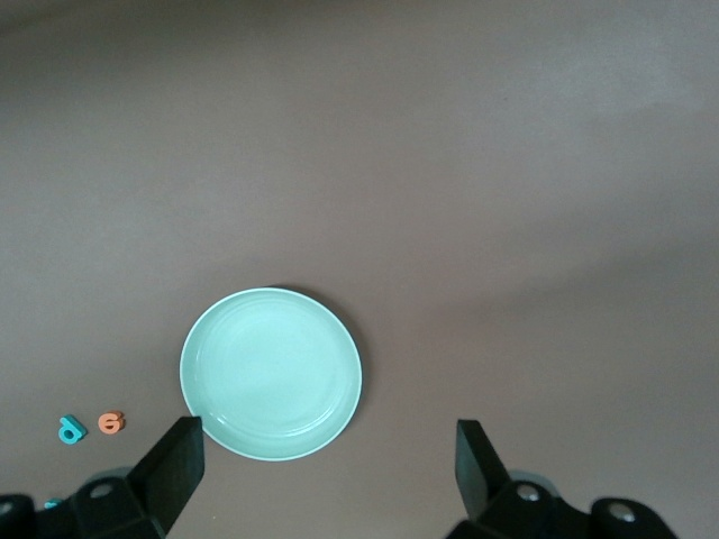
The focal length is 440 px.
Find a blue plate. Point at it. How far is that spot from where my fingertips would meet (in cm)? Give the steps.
Where the fingertips would meet: pixel (333, 429), depth ~ 16.4 cm
Blue plate: pixel (271, 371), depth ~ 49.5 cm
Ahead = object depth - fingertip depth = 49.5 - 16.4 = 33.1 cm
Right of the fingertips ~ -9.3 cm
Down from the fingertips ~ 5.4 cm
Distance = sqrt(ahead**2 + right**2 + down**2) = sqrt(33.1**2 + (-9.3)**2 + 5.4**2) = 34.8 cm
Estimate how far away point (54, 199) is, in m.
0.474
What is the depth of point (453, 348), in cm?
49.2
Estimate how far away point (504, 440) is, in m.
0.507
